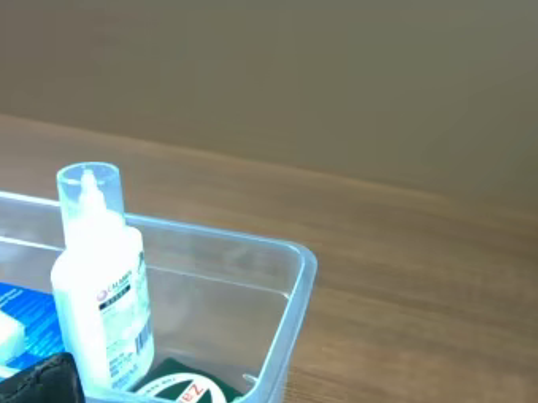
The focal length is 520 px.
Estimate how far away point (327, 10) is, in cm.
54.6
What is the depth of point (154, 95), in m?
0.640
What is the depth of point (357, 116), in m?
0.593
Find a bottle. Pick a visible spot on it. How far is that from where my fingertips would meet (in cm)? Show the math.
Where the fingertips would meet: at (341, 380), depth ≈ 9.5 cm
Bottle: at (99, 272), depth ≈ 26.4 cm
Forward = object depth - fingertip depth = 26.4 - 9.5 = 16.9 cm
Right of the fingertips ≈ -12.5 cm
Down from the fingertips ≈ 0.7 cm
Straight-line distance = √(forward² + right² + down²) = √(16.9² + (-12.5)² + 0.7²) = 21.0 cm
